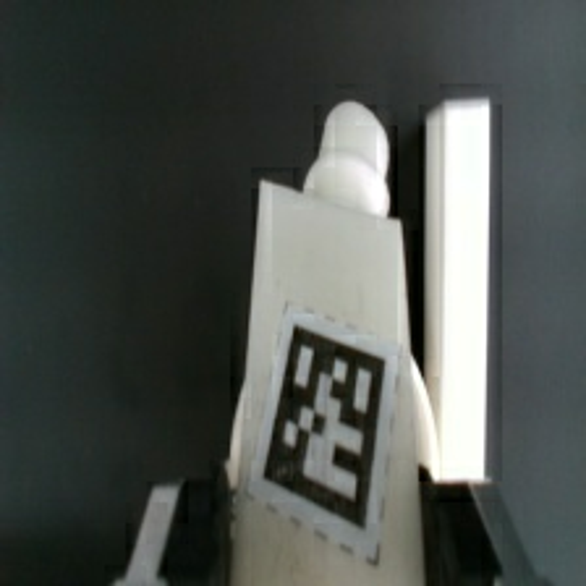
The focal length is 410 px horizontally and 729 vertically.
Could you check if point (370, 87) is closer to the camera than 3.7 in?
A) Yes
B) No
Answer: B
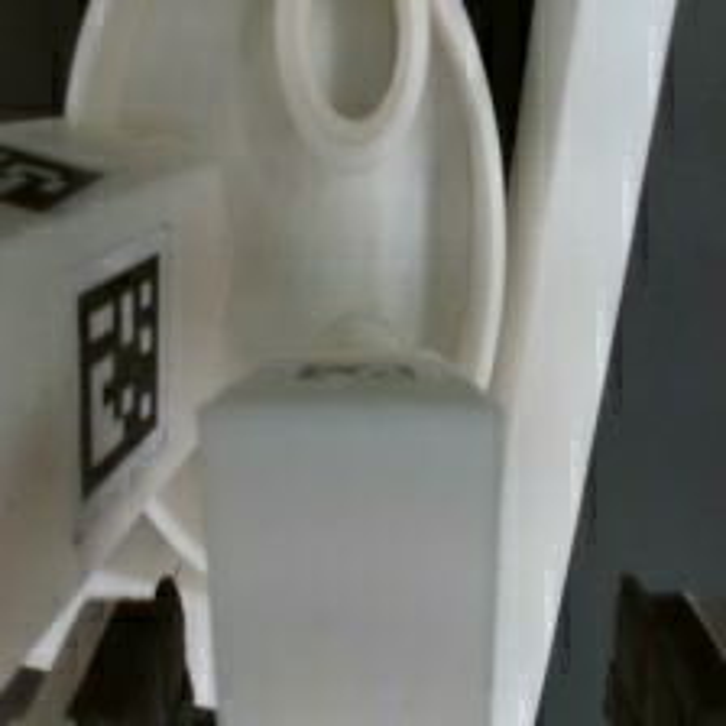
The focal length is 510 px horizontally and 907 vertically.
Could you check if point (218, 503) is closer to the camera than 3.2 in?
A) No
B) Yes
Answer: B
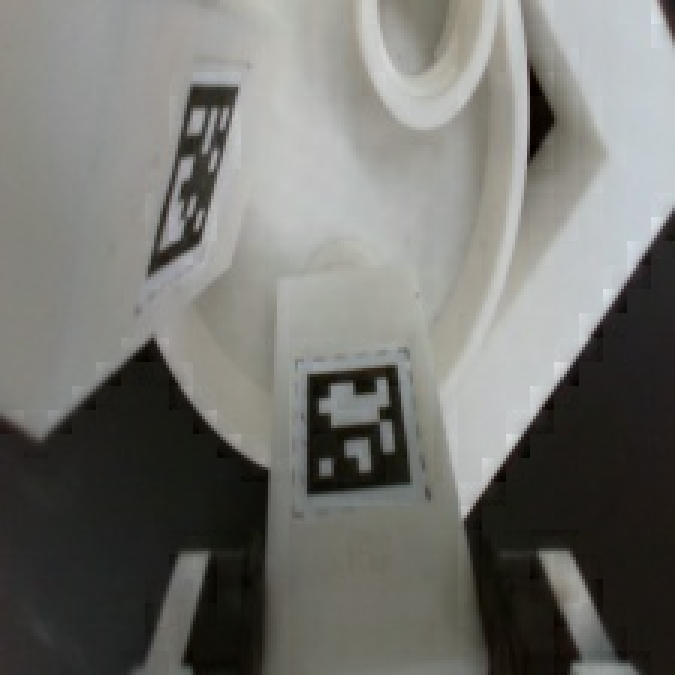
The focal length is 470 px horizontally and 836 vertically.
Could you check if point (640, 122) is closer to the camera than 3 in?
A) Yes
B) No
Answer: B
